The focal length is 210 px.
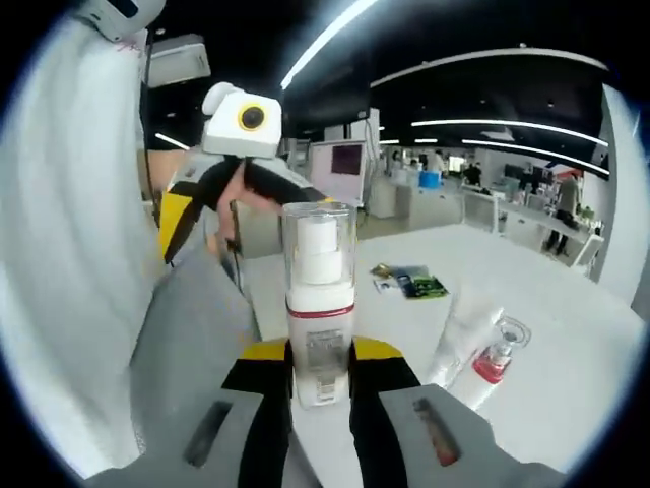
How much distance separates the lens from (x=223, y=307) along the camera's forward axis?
13.40 inches

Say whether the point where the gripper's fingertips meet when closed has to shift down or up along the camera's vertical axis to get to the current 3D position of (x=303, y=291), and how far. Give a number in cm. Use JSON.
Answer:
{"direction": "up", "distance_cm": 3.7}

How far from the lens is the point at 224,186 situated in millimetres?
211

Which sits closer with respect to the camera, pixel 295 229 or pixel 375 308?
pixel 295 229

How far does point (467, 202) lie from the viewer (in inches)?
69.19

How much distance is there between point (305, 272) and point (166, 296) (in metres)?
0.244

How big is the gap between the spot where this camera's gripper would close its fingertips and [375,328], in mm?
277

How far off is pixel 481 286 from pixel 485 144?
5107mm

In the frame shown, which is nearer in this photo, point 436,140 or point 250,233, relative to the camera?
point 250,233

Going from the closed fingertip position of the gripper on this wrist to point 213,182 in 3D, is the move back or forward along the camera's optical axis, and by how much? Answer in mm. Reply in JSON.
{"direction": "forward", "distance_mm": 63}

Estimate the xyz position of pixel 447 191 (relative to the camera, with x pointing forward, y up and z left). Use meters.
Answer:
(2.600, 0.752, -1.771)

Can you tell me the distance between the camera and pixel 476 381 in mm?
218

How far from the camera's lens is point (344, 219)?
0.254 feet

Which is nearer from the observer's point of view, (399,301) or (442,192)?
(399,301)

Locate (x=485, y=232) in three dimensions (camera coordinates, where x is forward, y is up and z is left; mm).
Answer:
(927, 70, -898)

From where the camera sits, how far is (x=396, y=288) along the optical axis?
49.8cm

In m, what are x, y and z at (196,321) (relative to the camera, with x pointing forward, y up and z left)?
(0.251, -0.107, 0.174)

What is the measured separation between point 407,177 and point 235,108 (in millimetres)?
3517

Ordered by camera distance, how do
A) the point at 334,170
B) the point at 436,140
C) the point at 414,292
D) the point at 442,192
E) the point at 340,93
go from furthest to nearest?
1. the point at 436,140
2. the point at 442,192
3. the point at 334,170
4. the point at 340,93
5. the point at 414,292

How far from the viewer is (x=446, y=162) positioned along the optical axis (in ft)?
14.437

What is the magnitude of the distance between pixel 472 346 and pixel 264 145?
28.6cm

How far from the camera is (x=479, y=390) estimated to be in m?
0.199

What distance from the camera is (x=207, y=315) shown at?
284 millimetres

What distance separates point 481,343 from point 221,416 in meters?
0.210

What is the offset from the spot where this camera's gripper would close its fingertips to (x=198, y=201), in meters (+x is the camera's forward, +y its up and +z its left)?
(0.027, 0.091, 0.112)

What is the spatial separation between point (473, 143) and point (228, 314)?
5.626 meters

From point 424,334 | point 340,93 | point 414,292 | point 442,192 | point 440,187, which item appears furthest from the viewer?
point 440,187
